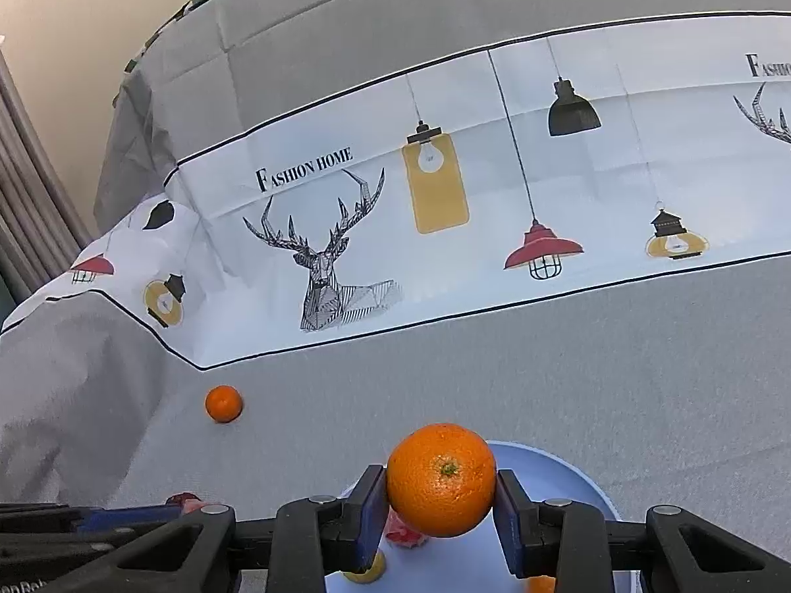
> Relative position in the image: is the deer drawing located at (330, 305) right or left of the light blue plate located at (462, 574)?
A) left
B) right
A) left
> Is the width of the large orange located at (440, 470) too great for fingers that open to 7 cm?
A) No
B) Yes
A) No
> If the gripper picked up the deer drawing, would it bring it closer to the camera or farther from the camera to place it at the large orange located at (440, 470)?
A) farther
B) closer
B) closer
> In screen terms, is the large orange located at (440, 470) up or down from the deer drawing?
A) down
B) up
A) down
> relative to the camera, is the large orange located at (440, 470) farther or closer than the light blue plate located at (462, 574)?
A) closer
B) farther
A) closer
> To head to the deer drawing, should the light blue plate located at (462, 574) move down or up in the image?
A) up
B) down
A) up
